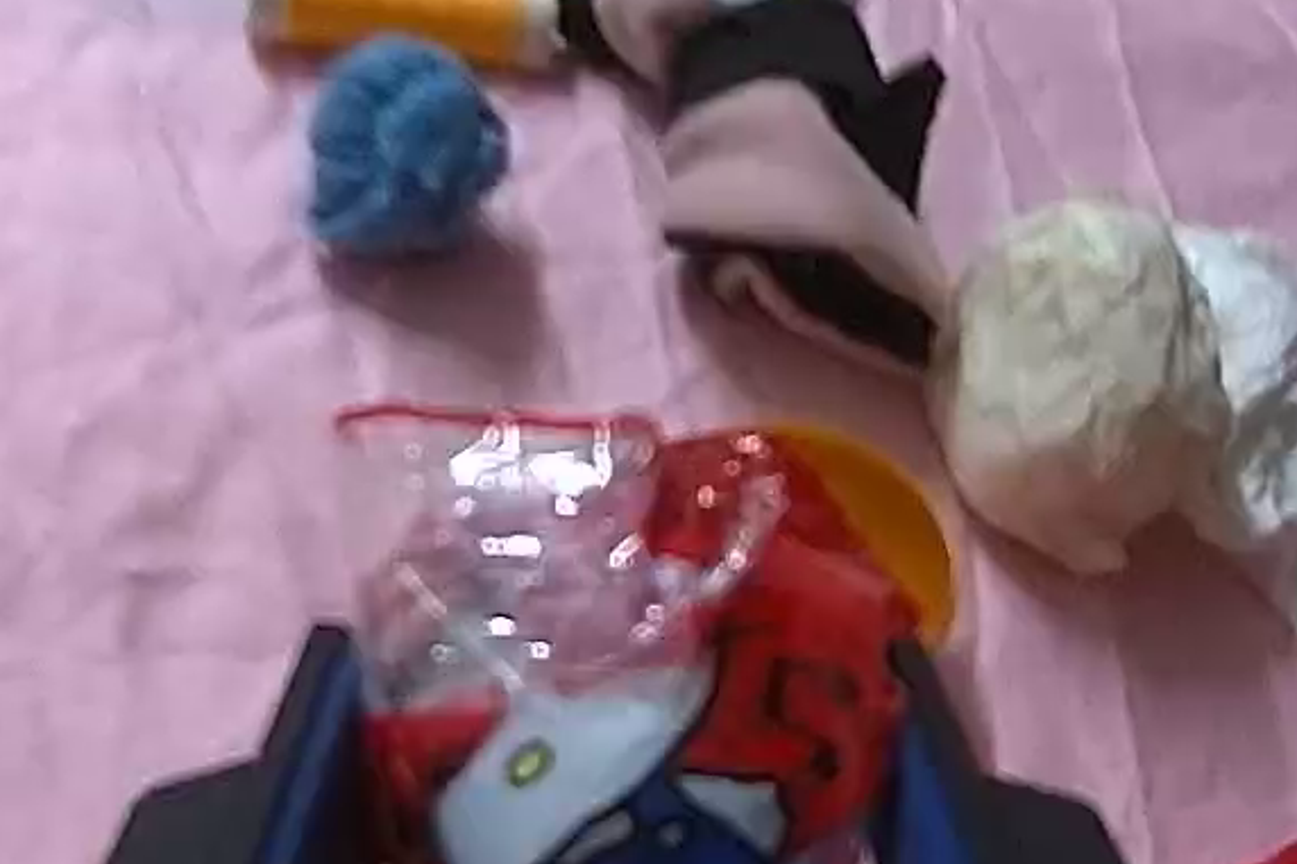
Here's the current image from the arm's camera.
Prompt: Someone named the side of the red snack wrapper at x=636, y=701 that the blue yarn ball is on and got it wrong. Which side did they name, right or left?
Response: right

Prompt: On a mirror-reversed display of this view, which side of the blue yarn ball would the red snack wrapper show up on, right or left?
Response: left

